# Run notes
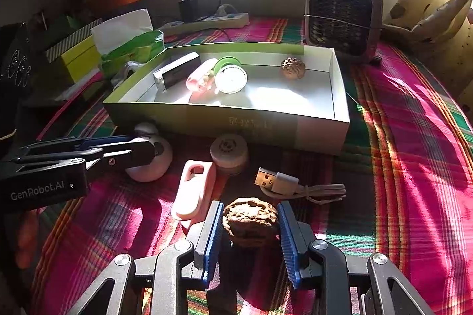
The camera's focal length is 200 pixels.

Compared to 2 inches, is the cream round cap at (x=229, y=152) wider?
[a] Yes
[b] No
b
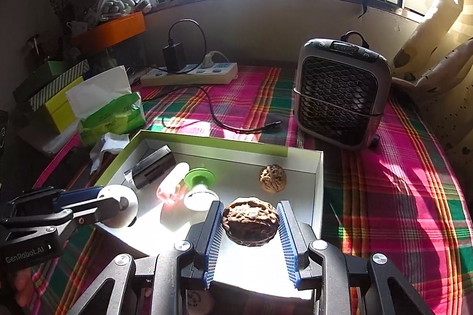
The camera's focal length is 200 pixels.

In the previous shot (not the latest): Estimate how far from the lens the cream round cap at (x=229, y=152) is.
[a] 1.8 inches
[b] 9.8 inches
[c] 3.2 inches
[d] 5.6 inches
d
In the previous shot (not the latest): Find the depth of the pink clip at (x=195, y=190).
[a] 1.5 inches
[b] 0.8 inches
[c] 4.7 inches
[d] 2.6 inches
c
